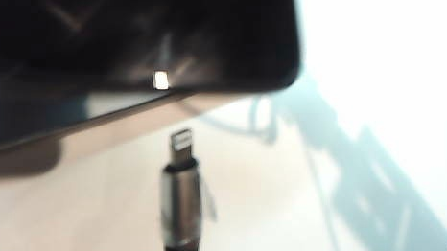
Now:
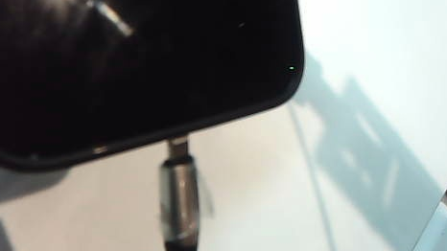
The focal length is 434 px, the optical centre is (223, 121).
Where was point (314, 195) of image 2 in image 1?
[330, 241]
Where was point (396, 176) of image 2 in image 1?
[408, 223]
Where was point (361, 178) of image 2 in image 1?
[374, 224]
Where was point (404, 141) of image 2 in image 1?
[415, 187]
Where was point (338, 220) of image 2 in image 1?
out of view
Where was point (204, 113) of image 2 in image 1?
moved
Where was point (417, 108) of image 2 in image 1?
[428, 155]
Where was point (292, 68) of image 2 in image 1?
moved
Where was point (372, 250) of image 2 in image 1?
out of view
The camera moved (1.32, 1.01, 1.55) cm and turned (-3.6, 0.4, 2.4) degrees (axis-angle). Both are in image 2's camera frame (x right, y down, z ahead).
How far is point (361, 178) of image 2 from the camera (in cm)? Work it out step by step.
Same point in image 1: (374, 224)
Lens distortion: small
With the camera's turn undone = (374, 224) rotated by (3.6, -0.4, -2.4) degrees = (372, 189)
Disparity in x = 372 − 361 = 11 px
Pixels from centre = 372 − 223 = 149 px
Depth = (focal length × move right − pixels from centre × move ahead) / disparity = (434 × 1.32 − 149 × 1.55) / 11 = (572.88 − 230.95) / 11 = 341.93 / 11 = 31.1 cm
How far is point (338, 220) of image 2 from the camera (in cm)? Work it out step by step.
Same point in image 1: out of view, so can't triangulate
Depth ≈ 27.2 cm
